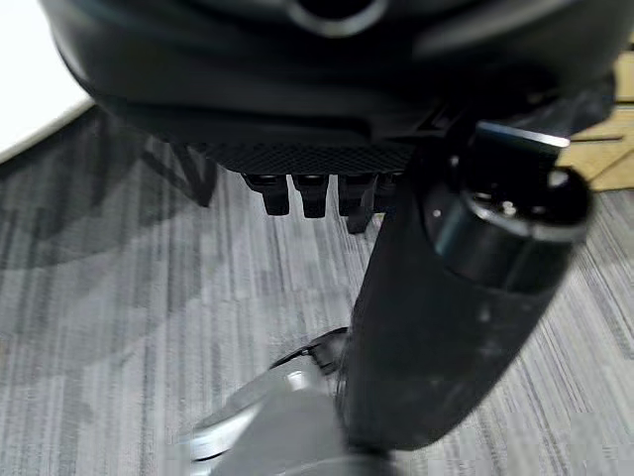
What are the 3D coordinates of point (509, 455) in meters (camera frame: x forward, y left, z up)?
(0.568, -0.338, -0.389)

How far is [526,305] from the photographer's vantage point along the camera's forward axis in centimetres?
5.0

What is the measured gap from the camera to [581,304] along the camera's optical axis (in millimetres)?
720

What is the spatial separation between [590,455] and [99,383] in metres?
0.958

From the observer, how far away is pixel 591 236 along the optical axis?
80.9cm

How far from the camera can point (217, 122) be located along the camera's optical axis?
5.0 centimetres

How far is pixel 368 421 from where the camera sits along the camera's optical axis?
0.286 feet

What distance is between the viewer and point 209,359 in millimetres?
598

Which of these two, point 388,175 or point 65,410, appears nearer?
point 388,175

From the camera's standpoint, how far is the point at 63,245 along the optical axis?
2.158ft

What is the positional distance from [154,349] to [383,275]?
66.7cm

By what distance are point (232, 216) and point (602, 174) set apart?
897 millimetres

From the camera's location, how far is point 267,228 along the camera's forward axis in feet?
2.365

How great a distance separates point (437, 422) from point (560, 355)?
77.8 centimetres

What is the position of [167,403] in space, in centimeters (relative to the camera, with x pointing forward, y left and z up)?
(56.5, 30.6, -28.7)

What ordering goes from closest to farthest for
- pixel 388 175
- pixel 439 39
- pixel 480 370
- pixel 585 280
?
1. pixel 439 39
2. pixel 480 370
3. pixel 388 175
4. pixel 585 280

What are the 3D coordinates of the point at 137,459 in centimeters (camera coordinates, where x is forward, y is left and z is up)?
(52.7, 34.2, -36.9)

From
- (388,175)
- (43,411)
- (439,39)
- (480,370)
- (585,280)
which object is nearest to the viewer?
(439,39)

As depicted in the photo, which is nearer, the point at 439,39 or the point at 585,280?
the point at 439,39

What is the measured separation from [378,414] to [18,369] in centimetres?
79.2

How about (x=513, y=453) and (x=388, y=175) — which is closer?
(x=388, y=175)

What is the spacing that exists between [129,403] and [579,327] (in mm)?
964

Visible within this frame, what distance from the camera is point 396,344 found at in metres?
0.066
